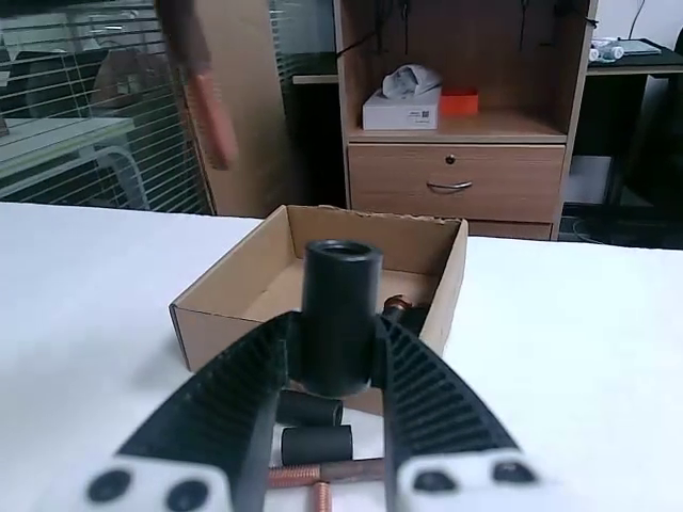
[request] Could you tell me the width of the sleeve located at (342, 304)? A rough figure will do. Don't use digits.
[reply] two centimetres
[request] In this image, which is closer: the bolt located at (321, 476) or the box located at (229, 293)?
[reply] the bolt
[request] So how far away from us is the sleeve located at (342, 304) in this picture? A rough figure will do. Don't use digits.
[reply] twelve centimetres
